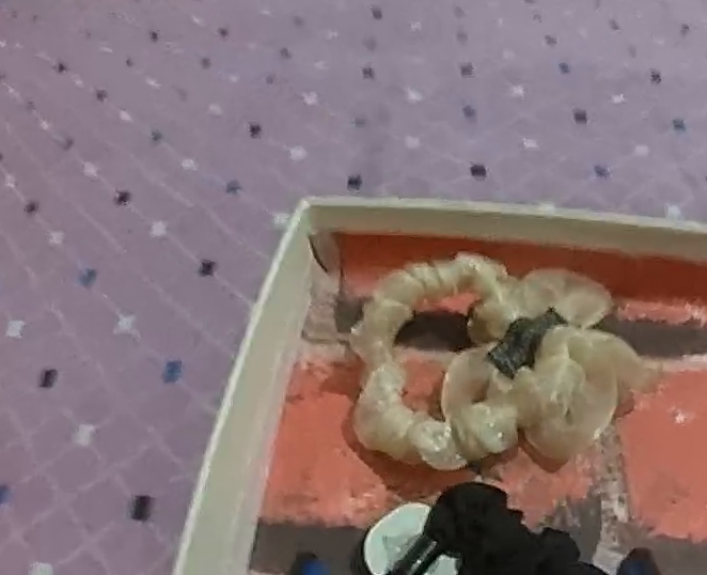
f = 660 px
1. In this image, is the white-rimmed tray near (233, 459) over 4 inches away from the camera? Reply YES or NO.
YES
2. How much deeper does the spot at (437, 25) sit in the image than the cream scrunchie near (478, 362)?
Around 9.3 inches, I think.
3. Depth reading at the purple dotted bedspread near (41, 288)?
Somewhere near 10.1 inches.
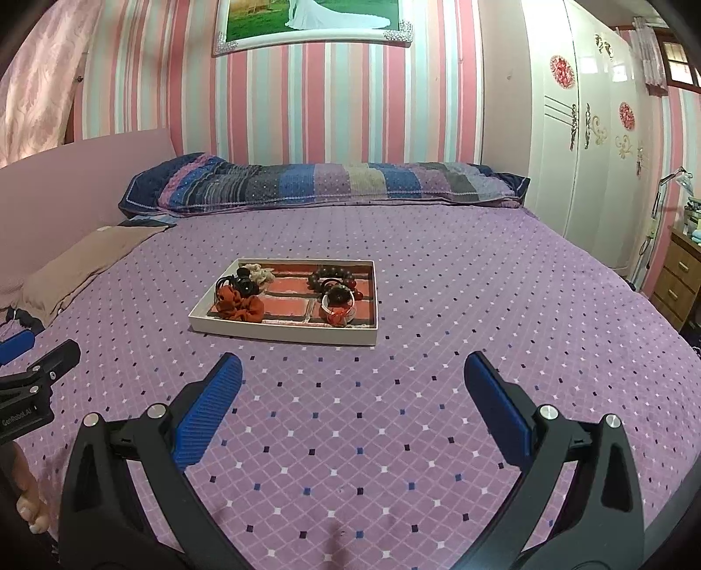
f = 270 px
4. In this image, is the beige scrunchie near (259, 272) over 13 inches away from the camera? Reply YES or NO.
YES
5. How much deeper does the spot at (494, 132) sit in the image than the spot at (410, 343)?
Around 39.8 inches, I think.
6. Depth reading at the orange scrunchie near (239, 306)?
Somewhere near 17.9 inches.
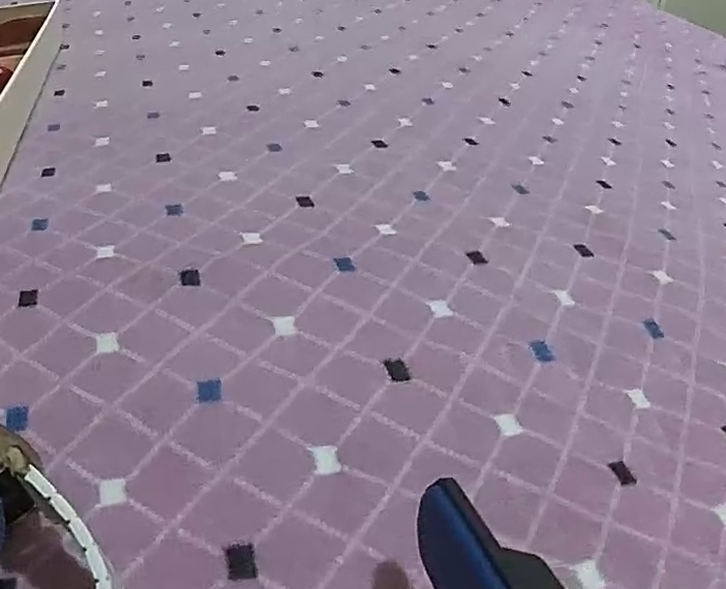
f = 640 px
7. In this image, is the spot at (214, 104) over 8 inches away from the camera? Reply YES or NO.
YES
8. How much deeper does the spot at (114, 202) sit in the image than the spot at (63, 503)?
Around 5.5 inches, I think.
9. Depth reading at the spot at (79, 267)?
Somewhere near 8.0 inches.
